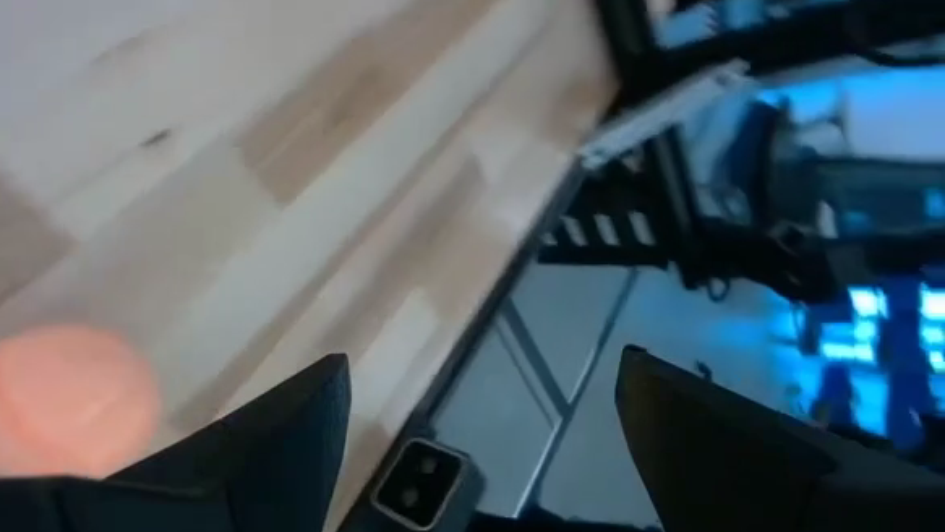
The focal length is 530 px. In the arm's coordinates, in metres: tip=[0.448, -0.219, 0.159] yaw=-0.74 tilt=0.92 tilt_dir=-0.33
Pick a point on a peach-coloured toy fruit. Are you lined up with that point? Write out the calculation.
Peach-coloured toy fruit: pixel (54, 401)
Where the gripper would land if lowered straight down: (158, 324)
Error right in the image ≈ -0.046 m
Error up in the image ≈ -0.016 m
Image right, in the arm's axes = (cos(yaw), sin(yaw)) = (cos(-0.74), sin(-0.74)) = (0.738, -0.674)
Image up, in the arm's axes = (-sin(yaw), cos(yaw)) = (0.674, 0.738)
Move = error right × image right + error up × image up = -0.046 × (0.738, -0.674) + (-0.016) × (0.674, 0.738) = (-0.045, 0.019) m
Target = tip + move = (0.448, -0.219) + (-0.045, 0.019) = (0.403, -0.200) m
Distance to move = √((-0.045)² + 0.019²) = 0.049 m
Lined up (within 0.02 m)? 0.049 ≥ 0.02, so no
